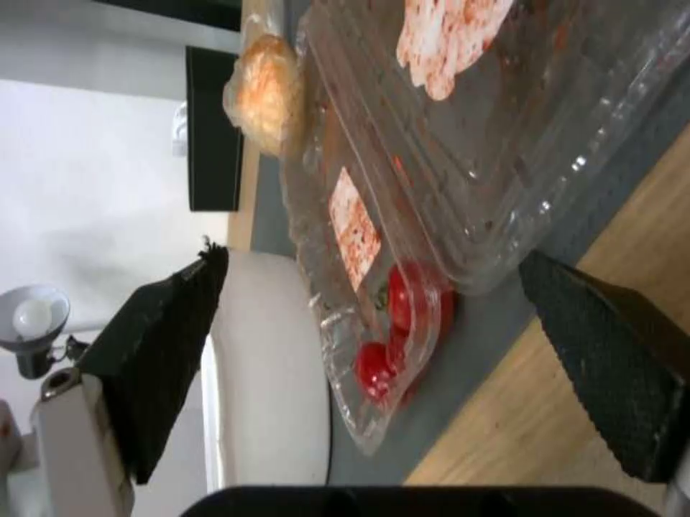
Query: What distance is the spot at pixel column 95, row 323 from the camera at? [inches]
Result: 36.1in
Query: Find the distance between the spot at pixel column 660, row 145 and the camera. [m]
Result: 0.086m
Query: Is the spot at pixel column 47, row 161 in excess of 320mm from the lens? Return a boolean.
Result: True
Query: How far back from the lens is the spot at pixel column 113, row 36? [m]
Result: 0.722m
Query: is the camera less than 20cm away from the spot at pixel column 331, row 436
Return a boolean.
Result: False
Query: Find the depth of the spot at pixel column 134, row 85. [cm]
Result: 67.4cm
